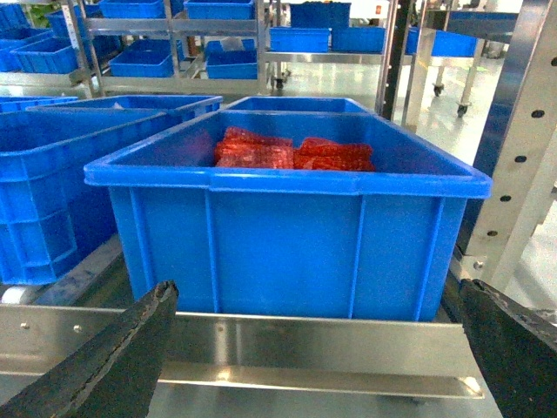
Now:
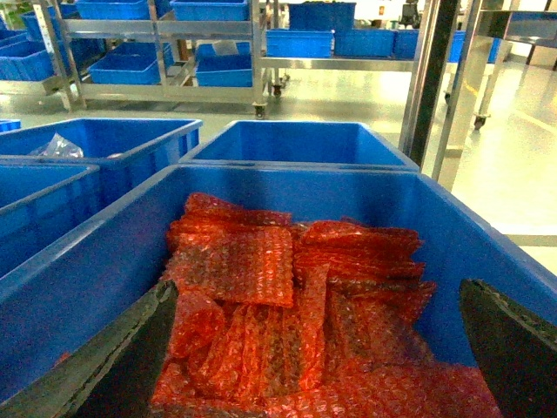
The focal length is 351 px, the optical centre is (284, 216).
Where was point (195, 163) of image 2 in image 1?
[228, 111]
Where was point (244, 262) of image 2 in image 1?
[264, 159]
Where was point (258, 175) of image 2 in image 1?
[269, 117]
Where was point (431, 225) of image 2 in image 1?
[378, 140]
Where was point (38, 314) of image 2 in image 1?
[172, 151]
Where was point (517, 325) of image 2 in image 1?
on the gripper
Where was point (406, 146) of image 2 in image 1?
[378, 111]
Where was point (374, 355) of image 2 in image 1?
hidden
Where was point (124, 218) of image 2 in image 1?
[197, 126]
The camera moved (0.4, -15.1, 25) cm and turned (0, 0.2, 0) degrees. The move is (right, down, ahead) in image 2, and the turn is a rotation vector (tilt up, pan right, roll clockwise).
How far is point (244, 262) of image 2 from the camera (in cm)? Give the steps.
Match in image 1: (264, 159)
Lens distortion: small
Corrected for the turn = (264, 159) rotated by (0, -0.2, 0) degrees = (263, 159)
Shift in y = 159 - 262 = -103 px
Pixels from centre = 159 - 216 = -57 px
Depth = (focal length * move down - pixels from centre * move ahead) / shift = (351 * (-15.1) - (-57) * 25) / (-103) = (-5300.1 - (-1425)) / (-103) = -3875.1 / (-103) = 37.6 cm
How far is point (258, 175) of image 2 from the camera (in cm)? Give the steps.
Match in image 1: (269, 117)
Lens distortion: small
Corrected for the turn = (269, 117) rotated by (0, -0.2, 0) degrees = (268, 117)
Shift in y = 117 - 175 = -58 px
Pixels from centre = 117 - 216 = -99 px
Depth = (focal length * move down - pixels from centre * move ahead) / shift = (351 * (-15.1) - (-99) * 25) / (-58) = (-5300.1 - (-2475)) / (-58) = -2825.1 / (-58) = 48.7 cm
